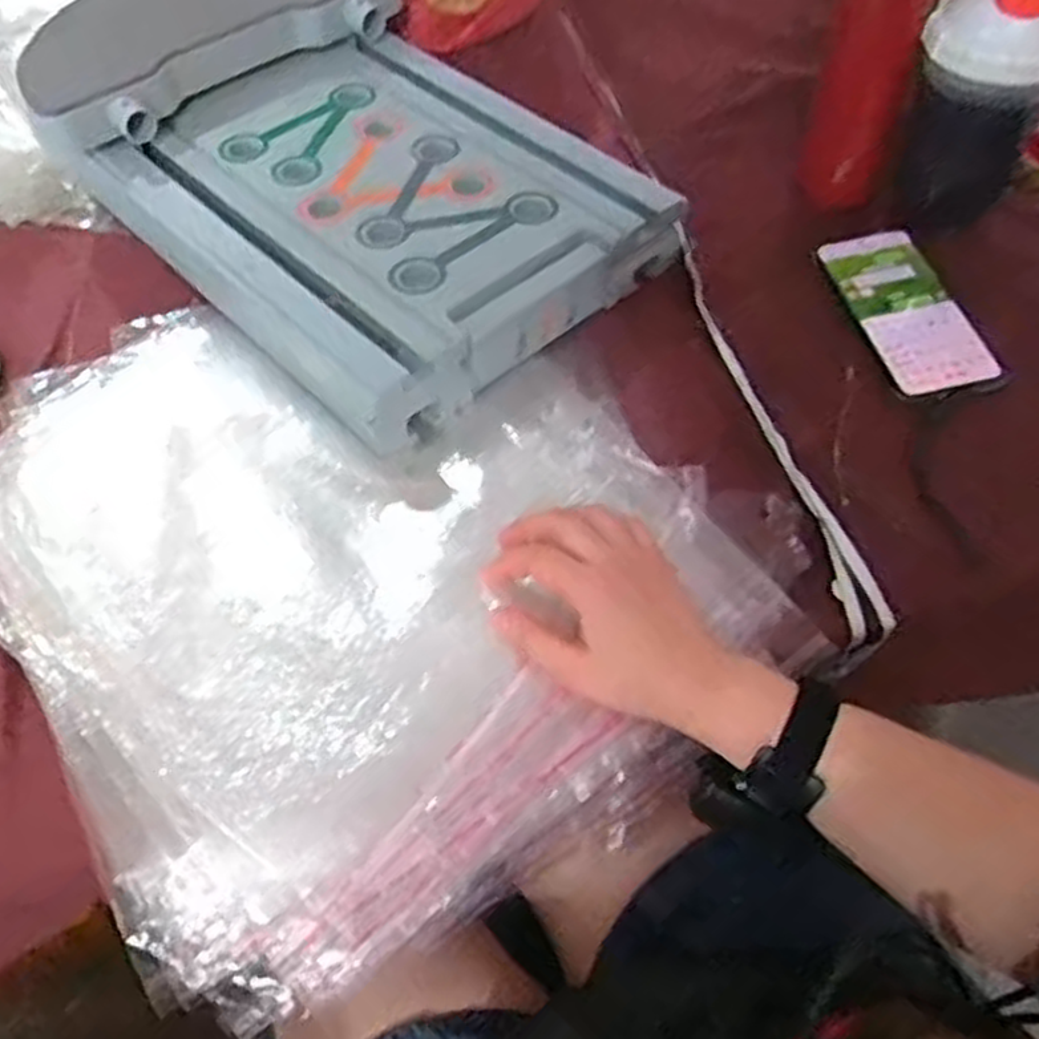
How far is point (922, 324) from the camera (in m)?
0.668
